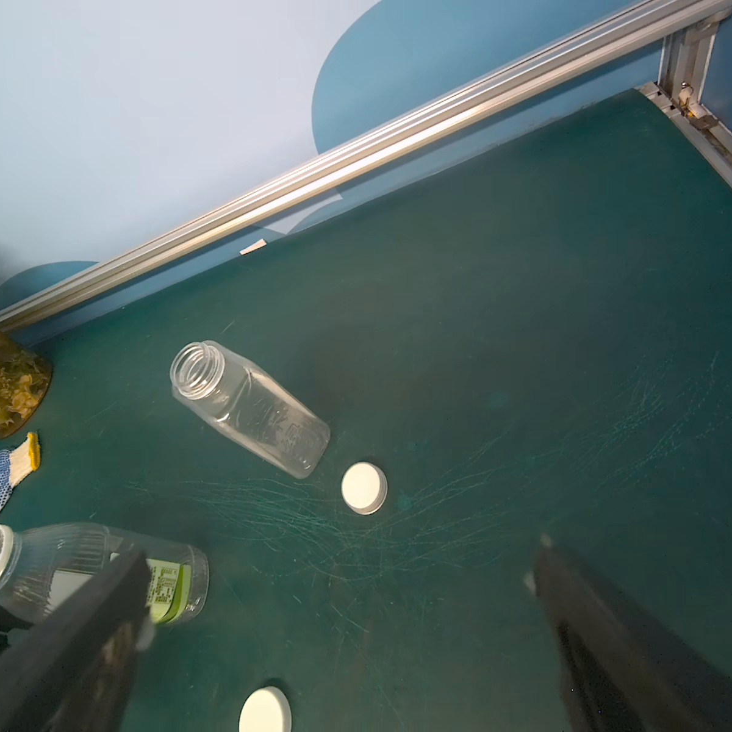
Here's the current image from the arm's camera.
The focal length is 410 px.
Prompt: How far is the square bottle @ (268, 421) from my fingertips? [metres]
Response: ~0.250 m.

